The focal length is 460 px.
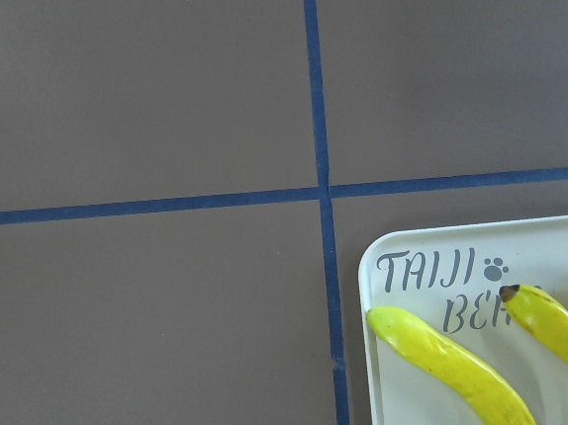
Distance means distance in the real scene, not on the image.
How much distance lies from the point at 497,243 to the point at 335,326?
0.144 metres

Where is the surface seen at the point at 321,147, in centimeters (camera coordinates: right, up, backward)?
(2.9, 5.1, -36.4)

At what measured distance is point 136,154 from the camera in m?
0.359

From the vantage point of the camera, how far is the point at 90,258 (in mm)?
359

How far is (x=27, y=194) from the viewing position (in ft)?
1.171

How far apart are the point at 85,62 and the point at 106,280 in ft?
0.564

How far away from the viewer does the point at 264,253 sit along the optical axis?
364 mm

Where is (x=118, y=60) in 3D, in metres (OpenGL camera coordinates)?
(-0.130, 0.119, -0.358)

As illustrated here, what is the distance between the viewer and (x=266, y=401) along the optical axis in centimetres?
36.5

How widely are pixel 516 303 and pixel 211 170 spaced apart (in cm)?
25.3

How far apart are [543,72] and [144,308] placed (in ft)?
1.209

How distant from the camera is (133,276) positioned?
361 mm

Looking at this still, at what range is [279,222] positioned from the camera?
1.194 ft

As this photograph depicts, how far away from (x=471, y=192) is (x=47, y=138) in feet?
1.109

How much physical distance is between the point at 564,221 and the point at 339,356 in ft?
0.680

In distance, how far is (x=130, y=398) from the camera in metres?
0.361

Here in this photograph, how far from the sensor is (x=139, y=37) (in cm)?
35.8

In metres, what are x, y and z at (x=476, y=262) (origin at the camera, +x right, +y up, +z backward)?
(0.153, -0.040, -0.369)
